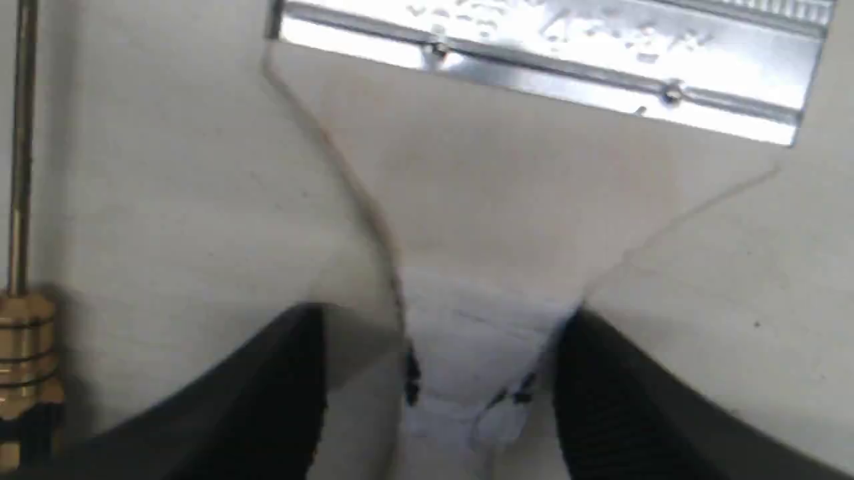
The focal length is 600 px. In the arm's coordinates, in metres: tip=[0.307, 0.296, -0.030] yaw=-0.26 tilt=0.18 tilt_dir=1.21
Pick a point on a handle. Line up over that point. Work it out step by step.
Handle: at (477, 353)
Going straight down, the gripper lands at: (438, 356)
Gap right in the picture ≈ 0.007 m
Gap up in the picture ≈ 0.004 m
Picture right, in the arm's axes = (cos(yaw), sin(yaw)) = (cos(-0.26), sin(-0.26)) = (0.966, -0.257)
Picture up, in the arm's axes = (-sin(yaw), cos(yaw)) = (0.257, 0.966)
Move = gap right × picture right + gap up × picture up = 0.007 × (0.966, -0.257) + 0.004 × (0.257, 0.966) = (0.008, 0.002) m
Target = tip + move = (0.307, 0.296) + (0.008, 0.002) = (0.315, 0.298) m
Length of the move = √(0.008² + 0.002²) = 0.008 m
Lined up before the move (within 0.02 m)? 0.008 < 0.02, so yes
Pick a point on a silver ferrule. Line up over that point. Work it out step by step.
Silver ferrule: at (541, 61)
Going straight down, the gripper lands at: (438, 356)
Gap right in the picture ≈ 0.016 m
Gap up in the picture ≈ 0.057 m
Picture right, in the arm's axes = (cos(yaw), sin(yaw)) = (cos(-0.26), sin(-0.26)) = (0.966, -0.257)
Picture up, in the arm's axes = (-sin(yaw), cos(yaw)) = (0.257, 0.966)
Move = gap right × picture right + gap up × picture up = 0.016 × (0.966, -0.257) + 0.057 × (0.257, 0.966) = (0.030, 0.051) m
Target = tip + move = (0.307, 0.296) + (0.030, 0.051) = (0.337, 0.347) m
Length of the move = √(0.030² + 0.051²) = 0.059 m
Lined up before the move (within 0.02 m)? 0.059 ≥ 0.02, so no
